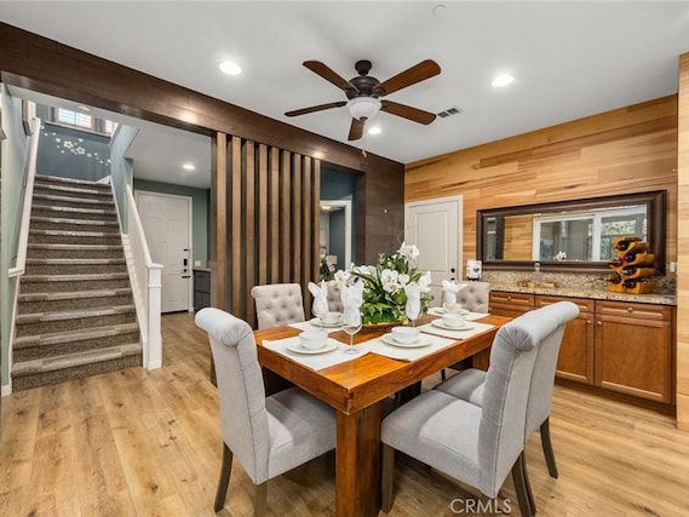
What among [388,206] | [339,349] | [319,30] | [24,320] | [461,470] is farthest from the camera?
[388,206]

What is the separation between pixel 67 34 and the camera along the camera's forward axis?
2103mm

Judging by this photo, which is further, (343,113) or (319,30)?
(343,113)

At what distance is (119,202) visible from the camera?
540 cm

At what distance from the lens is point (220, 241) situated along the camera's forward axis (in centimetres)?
300

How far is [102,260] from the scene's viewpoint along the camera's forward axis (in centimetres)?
419

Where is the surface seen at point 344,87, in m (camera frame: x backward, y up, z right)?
(-2.12, 1.12, 0.00)

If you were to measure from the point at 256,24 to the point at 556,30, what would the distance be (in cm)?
190

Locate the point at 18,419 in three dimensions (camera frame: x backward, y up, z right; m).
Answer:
(-2.33, -1.18, -2.39)

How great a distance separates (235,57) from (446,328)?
7.94 ft

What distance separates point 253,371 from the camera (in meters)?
1.26

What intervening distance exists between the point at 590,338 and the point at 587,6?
8.22ft

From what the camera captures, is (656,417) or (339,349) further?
(656,417)

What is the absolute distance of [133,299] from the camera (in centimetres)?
387

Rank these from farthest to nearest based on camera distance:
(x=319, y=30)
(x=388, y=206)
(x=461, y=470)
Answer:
(x=388, y=206) → (x=319, y=30) → (x=461, y=470)

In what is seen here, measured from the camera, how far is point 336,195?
512 cm

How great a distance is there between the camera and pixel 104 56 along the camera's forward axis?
2331 mm

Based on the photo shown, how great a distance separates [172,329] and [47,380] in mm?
2064

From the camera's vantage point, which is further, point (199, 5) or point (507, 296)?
point (507, 296)

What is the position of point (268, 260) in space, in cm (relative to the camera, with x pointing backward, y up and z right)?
(-345, -3, -82)

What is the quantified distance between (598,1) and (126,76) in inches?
125

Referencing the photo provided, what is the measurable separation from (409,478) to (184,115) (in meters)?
3.18

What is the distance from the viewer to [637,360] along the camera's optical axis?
2665 mm
